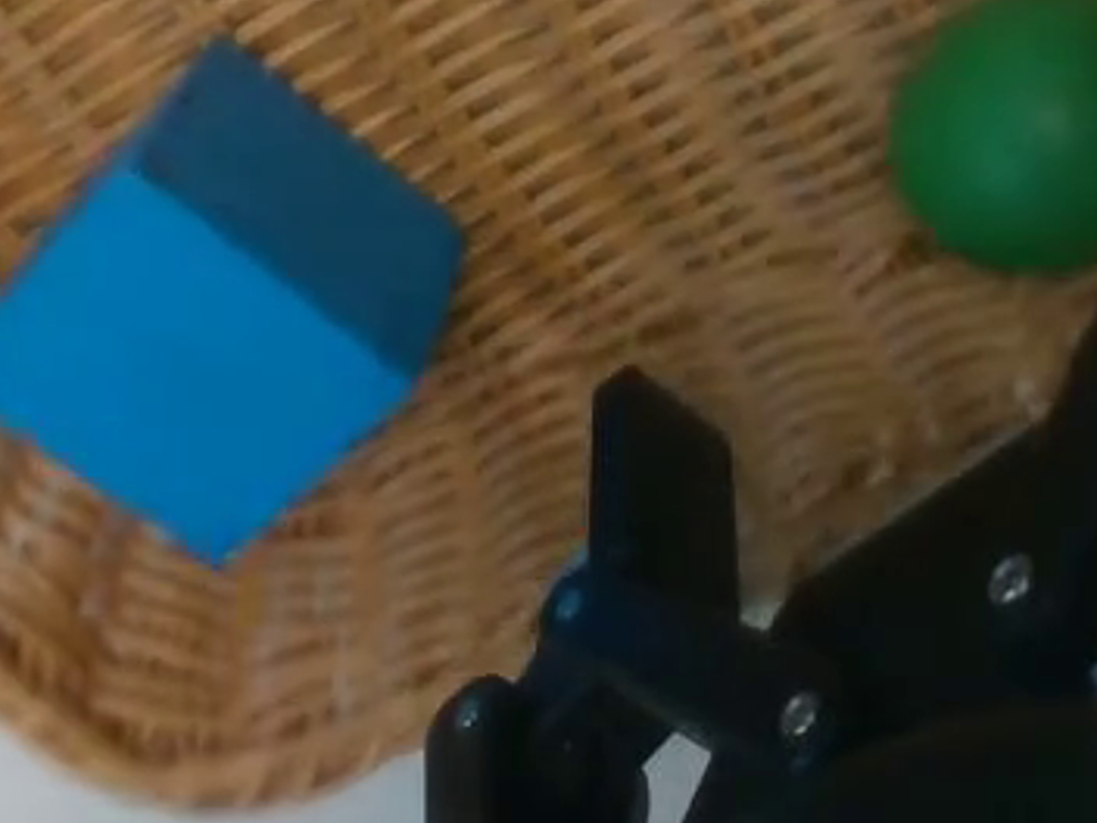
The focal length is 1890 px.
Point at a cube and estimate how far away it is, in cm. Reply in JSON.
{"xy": [232, 310], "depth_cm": 26.8}
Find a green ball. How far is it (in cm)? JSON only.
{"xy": [1042, 138], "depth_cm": 26.8}
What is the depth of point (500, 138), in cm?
31.0
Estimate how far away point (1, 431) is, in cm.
32.8
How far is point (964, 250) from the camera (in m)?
0.292
